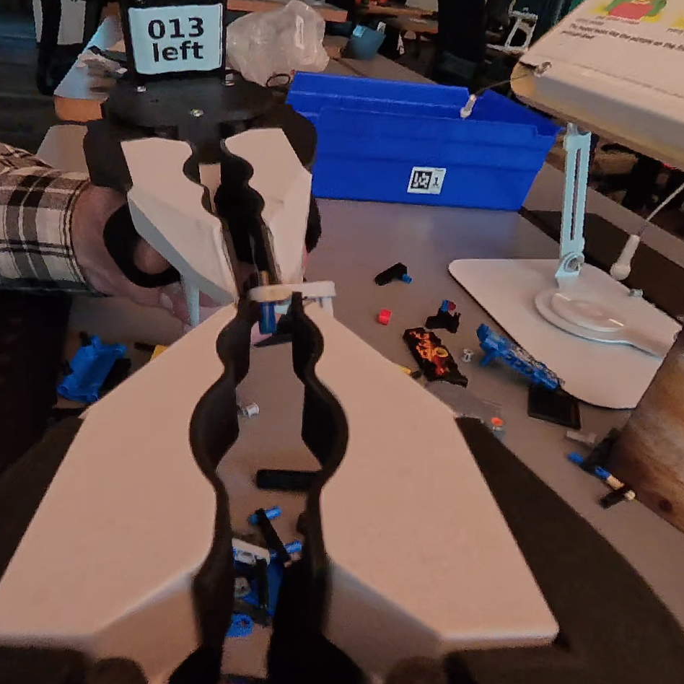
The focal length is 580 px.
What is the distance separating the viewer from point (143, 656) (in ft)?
0.209

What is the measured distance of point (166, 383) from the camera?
9.8cm

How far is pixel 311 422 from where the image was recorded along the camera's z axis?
10.8 cm

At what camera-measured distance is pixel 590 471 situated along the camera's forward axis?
0.357 meters

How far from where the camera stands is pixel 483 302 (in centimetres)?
51.9

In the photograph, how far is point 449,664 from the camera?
63mm

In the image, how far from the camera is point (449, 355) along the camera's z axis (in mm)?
431

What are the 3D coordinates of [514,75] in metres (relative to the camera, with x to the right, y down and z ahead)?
(0.144, -0.229, 0.538)

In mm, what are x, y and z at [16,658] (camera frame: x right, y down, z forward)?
(-34, 33, 56)

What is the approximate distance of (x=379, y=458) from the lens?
0.087m

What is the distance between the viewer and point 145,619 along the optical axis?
2.45 inches

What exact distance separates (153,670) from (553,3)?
1346 mm

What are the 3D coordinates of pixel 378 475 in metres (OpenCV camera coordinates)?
(0.005, 0.020, 0.084)
